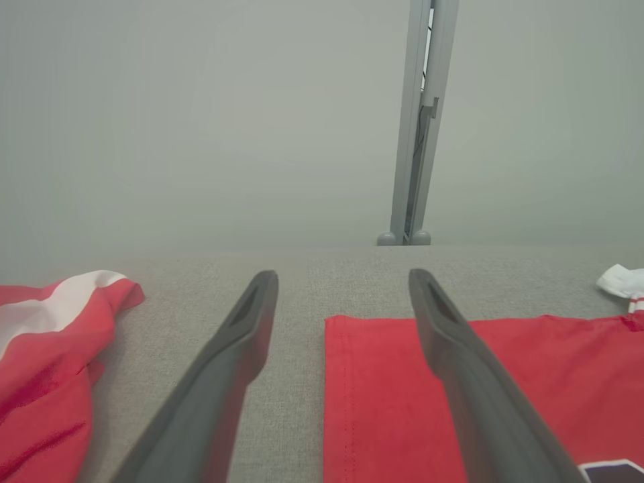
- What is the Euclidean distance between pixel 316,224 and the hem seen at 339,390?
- 0.496 m
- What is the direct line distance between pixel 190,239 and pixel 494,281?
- 0.602 m
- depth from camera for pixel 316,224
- 0.688 m
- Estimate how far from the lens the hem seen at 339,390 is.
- 0.210 m
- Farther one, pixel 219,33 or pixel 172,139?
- pixel 172,139
